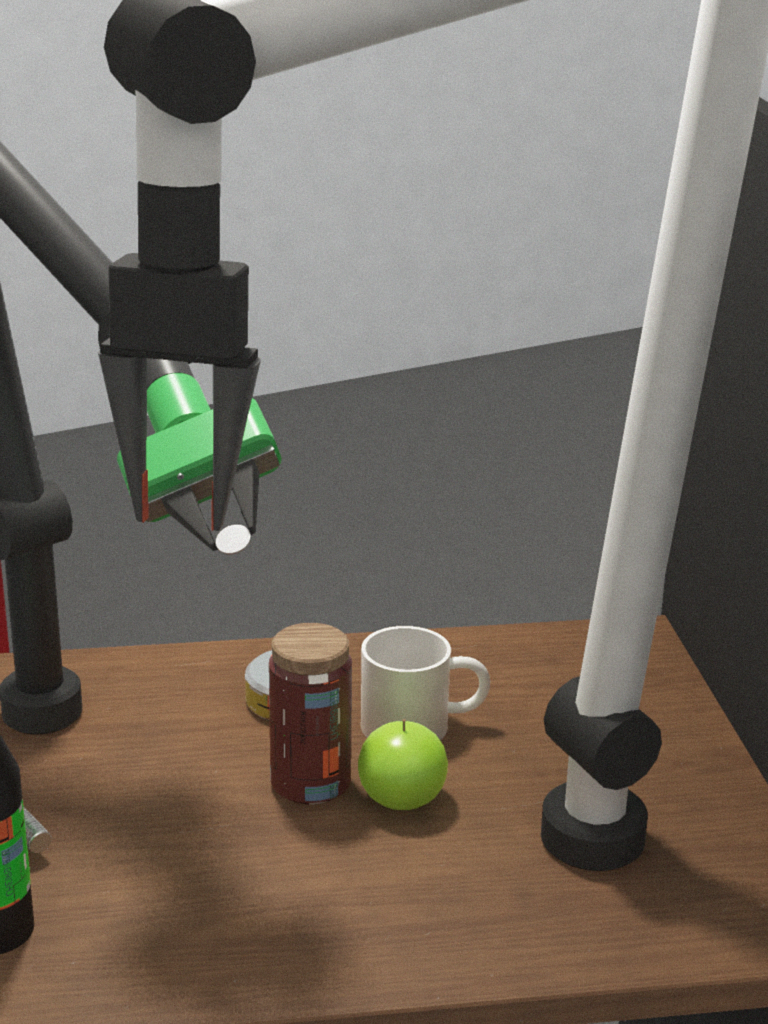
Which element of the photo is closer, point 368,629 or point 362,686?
point 362,686

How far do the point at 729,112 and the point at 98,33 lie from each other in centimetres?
289.9

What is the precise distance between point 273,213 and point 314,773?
292.7 centimetres

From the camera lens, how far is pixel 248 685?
1491mm

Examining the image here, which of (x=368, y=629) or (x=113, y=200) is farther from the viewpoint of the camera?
(x=113, y=200)

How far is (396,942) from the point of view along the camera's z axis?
1.224 metres

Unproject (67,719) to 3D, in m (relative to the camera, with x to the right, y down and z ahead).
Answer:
(-0.282, 0.185, 1.467)

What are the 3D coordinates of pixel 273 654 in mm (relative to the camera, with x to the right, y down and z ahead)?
(-90, 115, 1334)

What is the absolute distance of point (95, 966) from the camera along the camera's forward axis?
1.195 metres

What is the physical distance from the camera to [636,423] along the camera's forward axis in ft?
3.861

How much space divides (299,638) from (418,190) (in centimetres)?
309.6

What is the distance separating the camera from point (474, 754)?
1.448 metres

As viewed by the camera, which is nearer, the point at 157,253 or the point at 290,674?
the point at 157,253

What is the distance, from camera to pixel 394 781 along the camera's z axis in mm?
1335

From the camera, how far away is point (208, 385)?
4.216 meters

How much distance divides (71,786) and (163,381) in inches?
14.86

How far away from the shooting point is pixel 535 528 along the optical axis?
362.2cm
